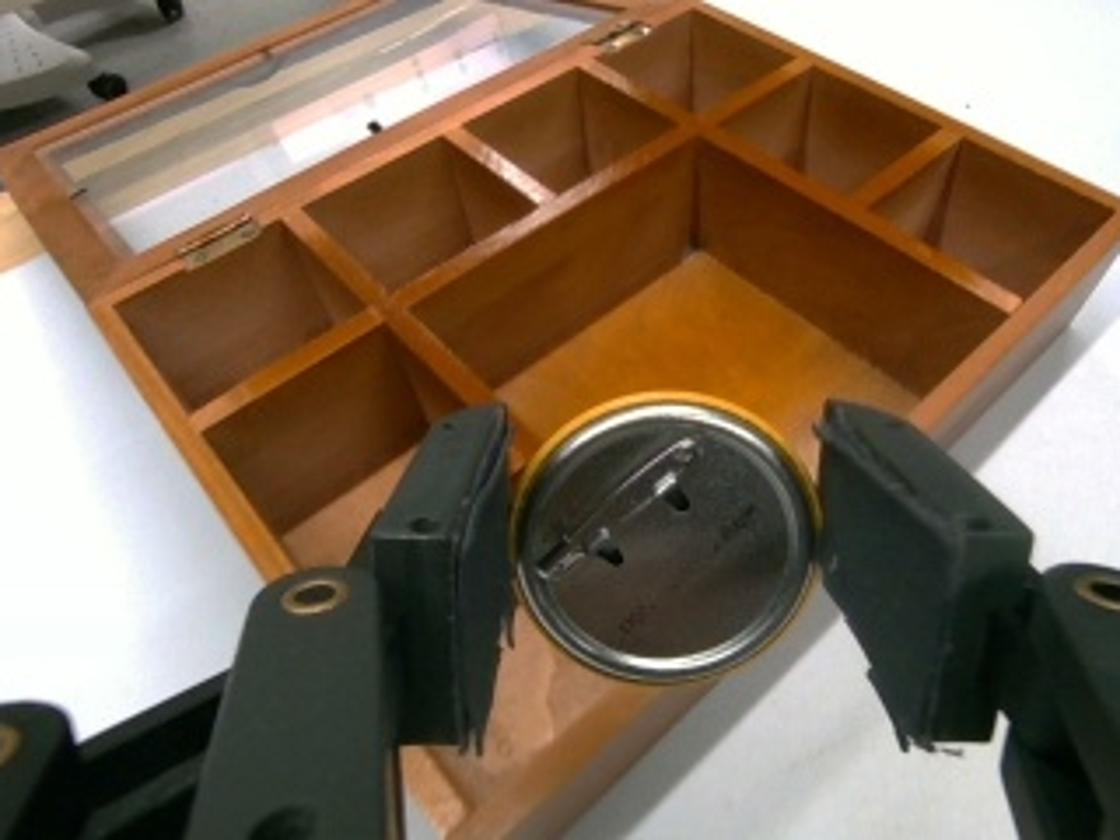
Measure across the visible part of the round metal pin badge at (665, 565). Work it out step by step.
Actual span ≈ 3.5 cm
Edges: (665, 400), (665, 680)
Apparent span = 680 - 400 = 280 px
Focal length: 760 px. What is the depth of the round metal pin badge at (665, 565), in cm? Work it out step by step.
Distance from the camera = focal length * actual span / apparent span = 760 * 3.5 / 280 = 9.5 cm
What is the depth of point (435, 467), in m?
0.084
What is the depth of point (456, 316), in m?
0.230
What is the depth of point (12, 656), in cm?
21.4
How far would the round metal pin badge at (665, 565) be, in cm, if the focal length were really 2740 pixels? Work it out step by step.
Distance from the camera = focal length * actual span / apparent span = 2740 * 3.5 / 280 = 34.2 cm
